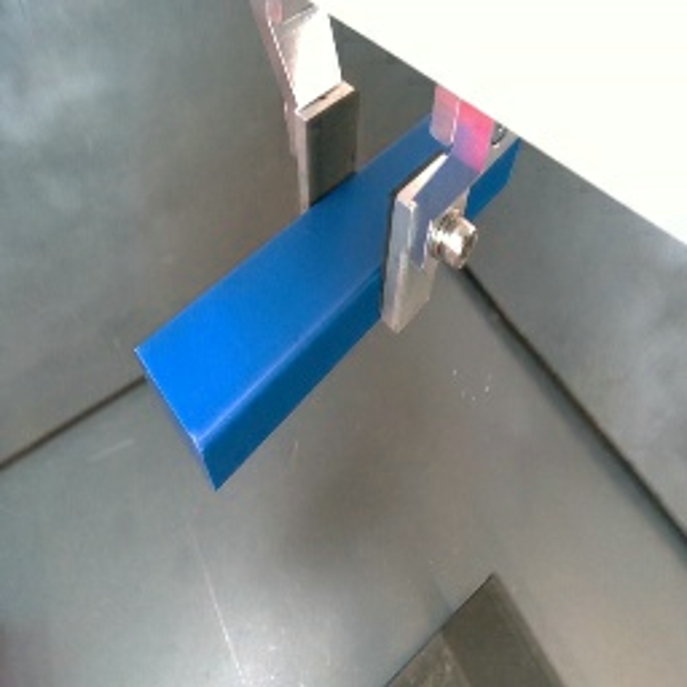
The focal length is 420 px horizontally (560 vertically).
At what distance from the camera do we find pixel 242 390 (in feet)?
0.368

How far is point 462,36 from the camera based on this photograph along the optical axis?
72mm

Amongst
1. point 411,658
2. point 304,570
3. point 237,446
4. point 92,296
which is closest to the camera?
point 237,446

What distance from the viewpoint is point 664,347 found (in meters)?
0.259

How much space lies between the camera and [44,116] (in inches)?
10.10

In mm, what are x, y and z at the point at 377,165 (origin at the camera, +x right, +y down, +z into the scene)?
(16, -53, 164)

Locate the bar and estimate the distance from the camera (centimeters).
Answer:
[283,331], 12.3 centimeters

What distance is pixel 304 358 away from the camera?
0.125 m

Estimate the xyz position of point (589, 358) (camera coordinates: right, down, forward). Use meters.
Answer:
(0.172, 0.006, 0.283)

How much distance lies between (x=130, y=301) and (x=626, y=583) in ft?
1.117

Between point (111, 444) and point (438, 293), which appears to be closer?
point (111, 444)

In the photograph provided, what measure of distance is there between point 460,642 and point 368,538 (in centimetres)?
6.5

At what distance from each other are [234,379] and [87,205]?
0.721ft

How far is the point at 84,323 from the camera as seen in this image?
0.279m

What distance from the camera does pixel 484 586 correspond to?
0.699 feet

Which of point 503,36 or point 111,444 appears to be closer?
point 503,36

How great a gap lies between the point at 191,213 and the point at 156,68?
0.073 metres

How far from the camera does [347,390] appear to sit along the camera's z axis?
0.988 feet
